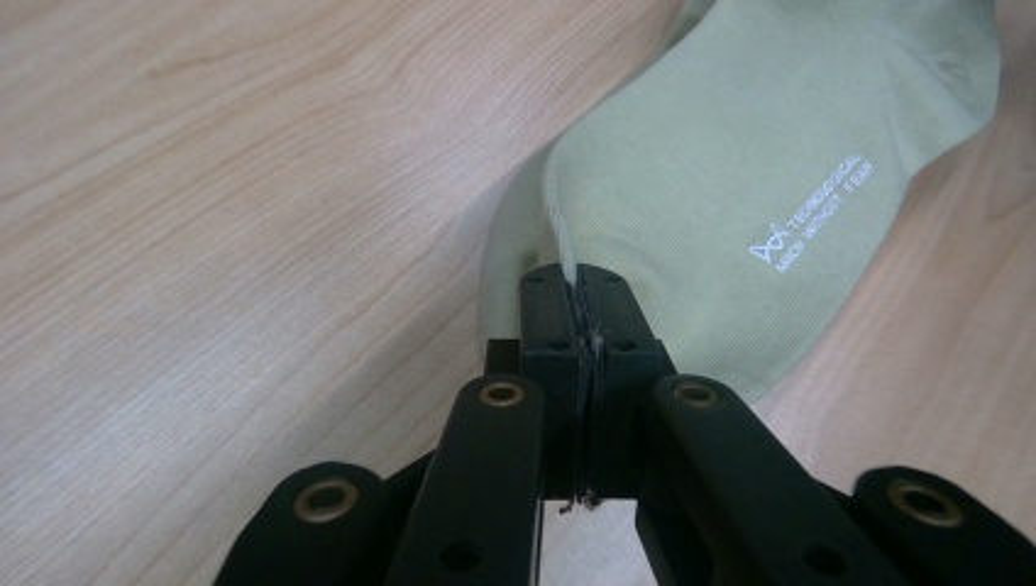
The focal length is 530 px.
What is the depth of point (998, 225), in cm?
18.5
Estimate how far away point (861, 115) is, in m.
0.177
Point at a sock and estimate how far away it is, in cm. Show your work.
Position in the image: (717, 189)
Endpoints: (629, 83), (863, 264)
Apparent span = √((863 - 629)² + (264 - 83)²) = 296 px
True span ≈ 9.4 cm
Distance from the camera = focal length · true span / apparent span = 530 · 9.4 / 296 = 16.8 cm
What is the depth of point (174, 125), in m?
0.156
